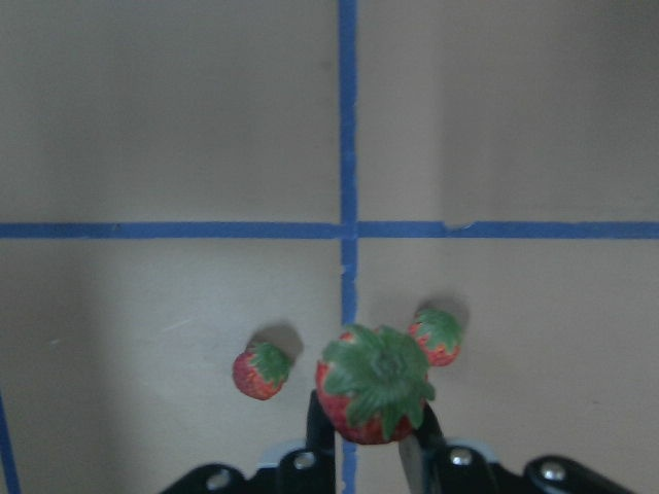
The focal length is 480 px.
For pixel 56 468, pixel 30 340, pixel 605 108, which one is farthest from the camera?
pixel 56 468

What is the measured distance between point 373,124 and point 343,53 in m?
0.040

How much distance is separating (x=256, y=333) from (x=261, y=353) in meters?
0.021

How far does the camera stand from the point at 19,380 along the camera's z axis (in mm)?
310

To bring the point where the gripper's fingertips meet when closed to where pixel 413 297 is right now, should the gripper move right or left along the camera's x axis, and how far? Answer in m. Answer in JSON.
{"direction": "right", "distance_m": 0.036}

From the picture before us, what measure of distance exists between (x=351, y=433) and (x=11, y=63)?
277 millimetres

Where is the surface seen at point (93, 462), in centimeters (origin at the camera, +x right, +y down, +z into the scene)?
(-16.1, 14.4, 32.1)

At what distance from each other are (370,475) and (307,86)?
24.4cm

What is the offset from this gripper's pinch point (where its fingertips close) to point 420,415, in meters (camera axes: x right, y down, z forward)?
(0.011, -0.014, -0.034)

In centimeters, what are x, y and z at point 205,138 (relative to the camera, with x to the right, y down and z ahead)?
(-7.0, -6.2, 26.6)

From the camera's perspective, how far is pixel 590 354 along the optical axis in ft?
0.926

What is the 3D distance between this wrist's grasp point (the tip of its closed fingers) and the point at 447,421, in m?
0.159

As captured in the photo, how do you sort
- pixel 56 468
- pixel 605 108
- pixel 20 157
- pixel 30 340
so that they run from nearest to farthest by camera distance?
1. pixel 605 108
2. pixel 20 157
3. pixel 30 340
4. pixel 56 468

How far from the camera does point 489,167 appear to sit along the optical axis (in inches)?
10.26

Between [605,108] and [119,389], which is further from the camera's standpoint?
[119,389]

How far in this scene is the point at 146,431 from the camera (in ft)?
1.025

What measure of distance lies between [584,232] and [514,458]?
0.487ft

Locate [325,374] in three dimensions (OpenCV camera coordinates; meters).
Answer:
(-0.001, 0.032, 0.124)

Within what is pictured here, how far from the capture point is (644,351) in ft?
0.917

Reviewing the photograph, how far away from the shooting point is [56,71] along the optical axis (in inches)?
10.38

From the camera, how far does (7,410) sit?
31.6 cm

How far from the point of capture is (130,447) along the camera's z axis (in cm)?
31.6

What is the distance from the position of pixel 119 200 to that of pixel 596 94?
10.56 inches

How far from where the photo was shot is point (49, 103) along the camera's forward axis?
10.54 inches

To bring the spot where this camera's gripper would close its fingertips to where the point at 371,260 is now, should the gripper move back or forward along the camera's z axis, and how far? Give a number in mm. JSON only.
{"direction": "forward", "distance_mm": 117}

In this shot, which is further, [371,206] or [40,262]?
[40,262]

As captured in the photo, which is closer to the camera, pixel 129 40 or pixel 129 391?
pixel 129 40
